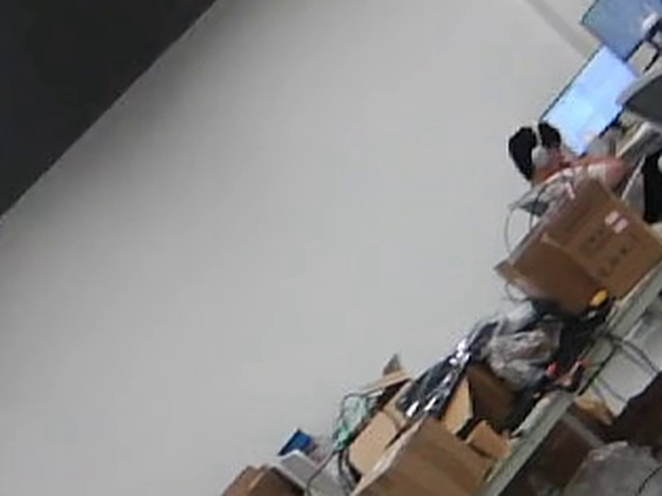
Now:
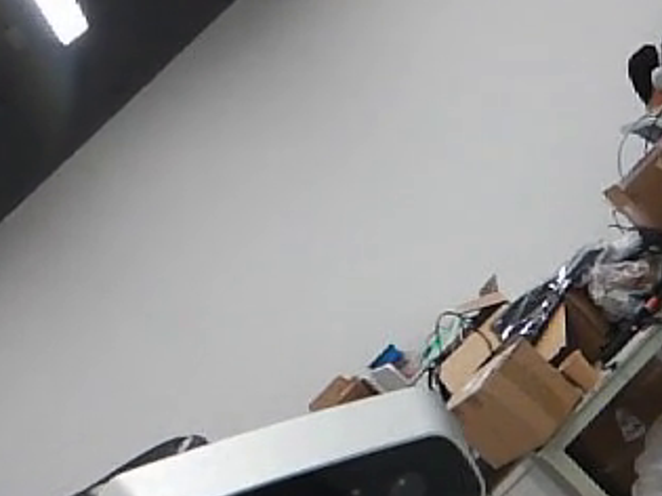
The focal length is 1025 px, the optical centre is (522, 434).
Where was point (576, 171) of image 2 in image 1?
[469, 246]
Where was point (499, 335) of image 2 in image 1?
[404, 413]
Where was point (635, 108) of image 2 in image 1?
[520, 185]
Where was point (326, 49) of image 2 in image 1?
[209, 146]
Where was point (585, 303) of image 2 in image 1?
[487, 375]
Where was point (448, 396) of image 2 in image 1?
[358, 477]
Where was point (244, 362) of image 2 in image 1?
[147, 463]
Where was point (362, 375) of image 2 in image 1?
[272, 463]
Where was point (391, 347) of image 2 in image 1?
[299, 432]
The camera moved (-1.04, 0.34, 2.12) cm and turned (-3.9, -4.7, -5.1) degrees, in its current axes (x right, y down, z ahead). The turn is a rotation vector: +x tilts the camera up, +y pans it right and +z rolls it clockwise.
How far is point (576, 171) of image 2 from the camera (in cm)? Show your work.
Match in image 1: (469, 246)
Lens distortion: small
Corrected for the turn = (469, 246) rotated by (3.9, 4.7, 5.1) degrees = (573, 173)
Shift in x = 573 - 576 = -3 px, too small to triangulate
Depth: about 391.7 cm
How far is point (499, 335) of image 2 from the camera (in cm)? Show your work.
Match in image 1: (404, 413)
Lens distortion: small
Corrected for the turn = (404, 413) rotated by (3.9, 4.7, 5.1) degrees = (494, 337)
Shift in x = 494 - 499 = -5 px, too small to triangulate
Depth: about 259.4 cm
